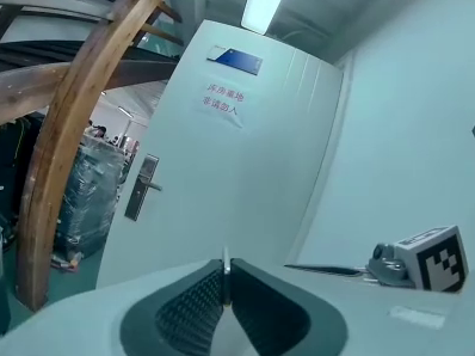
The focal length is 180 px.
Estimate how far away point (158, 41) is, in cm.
269.3
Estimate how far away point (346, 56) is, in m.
0.815
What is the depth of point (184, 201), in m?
0.826
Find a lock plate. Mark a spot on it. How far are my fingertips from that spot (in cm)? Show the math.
Where the fingertips would meet: pixel (229, 258), depth ≈ 11.0 cm
Lock plate: pixel (142, 189), depth ≈ 82.8 cm
Ahead = object depth − fingertip depth = 82.8 − 11.0 = 71.8 cm
Right of the fingertips ≈ -36.6 cm
Down from the fingertips ≈ 1.4 cm
Distance = √(ahead² + right² + down²) = √(71.8² + (-36.6)² + 1.4²) = 80.6 cm
